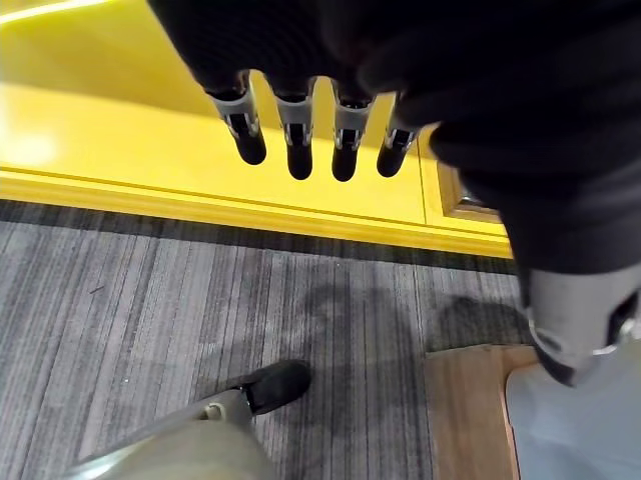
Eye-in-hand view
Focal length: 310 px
point (x=164, y=356) range from camera ... 50.7 cm
viewer distance to point (x=578, y=76) ... 6.8 cm
point (x=222, y=66) distance to camera ... 7.1 cm
measured depth of point (x=292, y=307) ... 57.8 cm
farther target (point (x=335, y=344), point (x=615, y=241)) ... Point (x=335, y=344)
